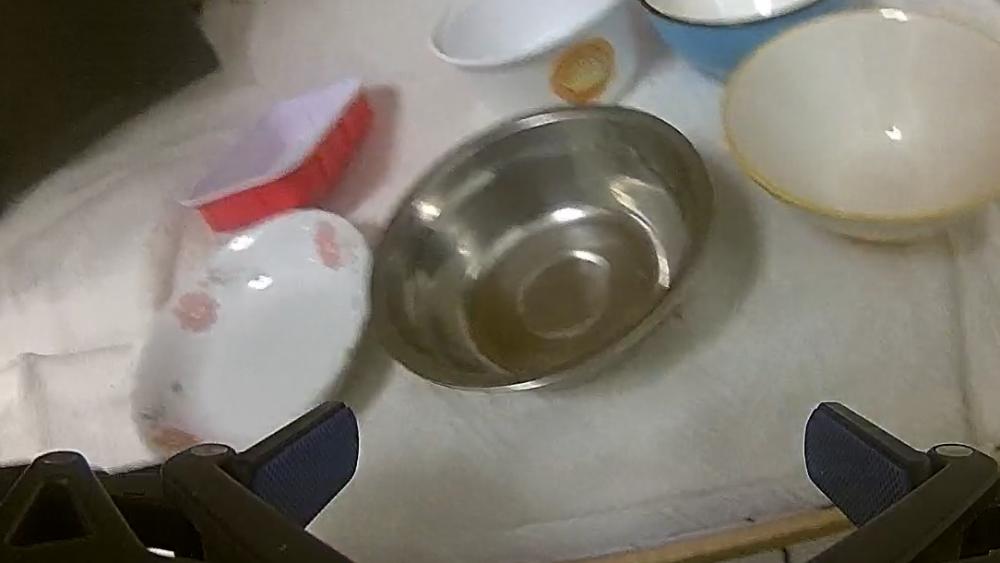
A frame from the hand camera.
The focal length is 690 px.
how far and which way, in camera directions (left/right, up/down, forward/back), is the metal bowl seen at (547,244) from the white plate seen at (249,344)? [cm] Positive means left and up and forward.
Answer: [-19.5, 6.5, -1.1]
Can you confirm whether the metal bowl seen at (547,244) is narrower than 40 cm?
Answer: yes
